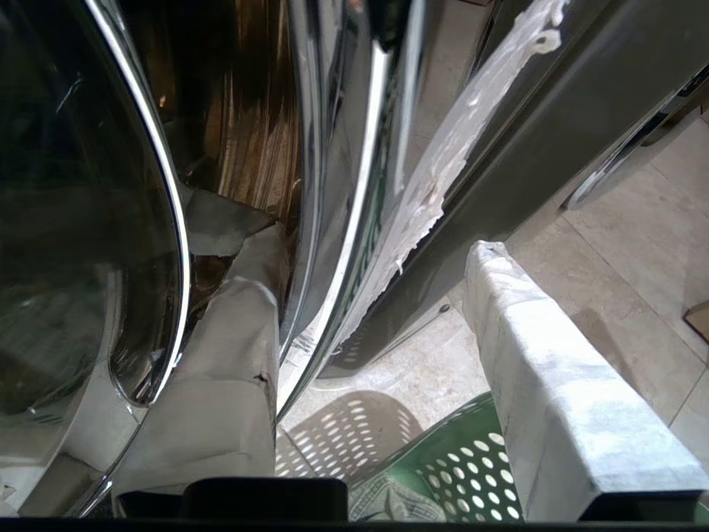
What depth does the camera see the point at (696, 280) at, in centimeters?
93.7 centimetres
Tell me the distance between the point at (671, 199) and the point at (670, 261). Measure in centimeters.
16.8 centimetres
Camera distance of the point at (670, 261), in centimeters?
94.1 centimetres
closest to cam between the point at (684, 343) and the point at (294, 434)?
the point at (294, 434)
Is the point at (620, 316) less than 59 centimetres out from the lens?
no
